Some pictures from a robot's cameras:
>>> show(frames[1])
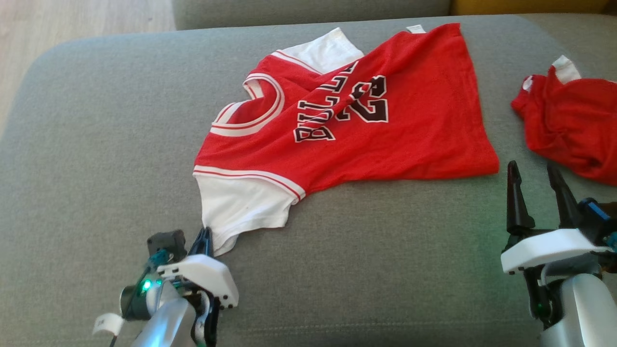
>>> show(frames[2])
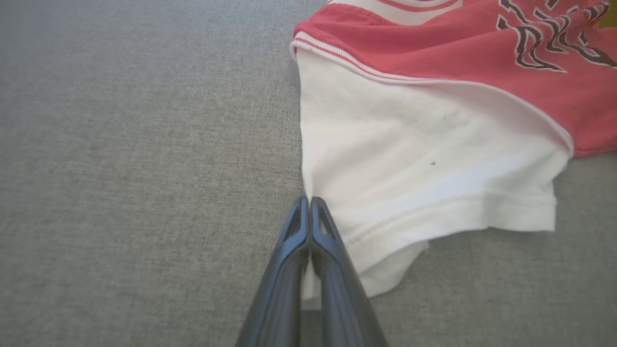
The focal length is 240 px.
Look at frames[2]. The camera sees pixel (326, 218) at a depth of 8.8 centimeters.
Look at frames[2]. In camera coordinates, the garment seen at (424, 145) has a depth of 11.6 centimeters.
